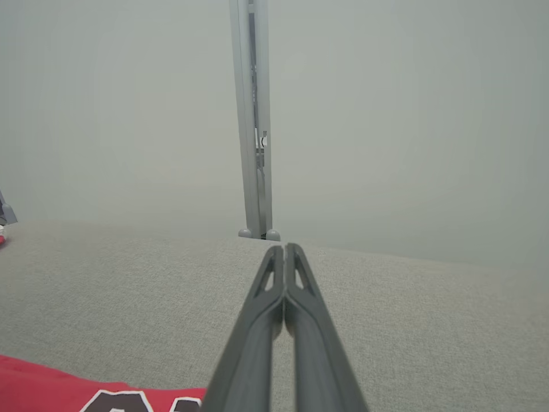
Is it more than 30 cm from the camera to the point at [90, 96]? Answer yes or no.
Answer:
Yes.
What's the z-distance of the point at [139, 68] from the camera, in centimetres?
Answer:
About 69.0 cm.
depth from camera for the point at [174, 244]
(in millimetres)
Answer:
About 428 mm.
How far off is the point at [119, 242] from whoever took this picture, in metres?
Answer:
About 0.441 m.
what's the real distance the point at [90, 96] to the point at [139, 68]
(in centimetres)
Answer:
About 17.4 cm.
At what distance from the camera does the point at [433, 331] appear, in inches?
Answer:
About 9.8 in.
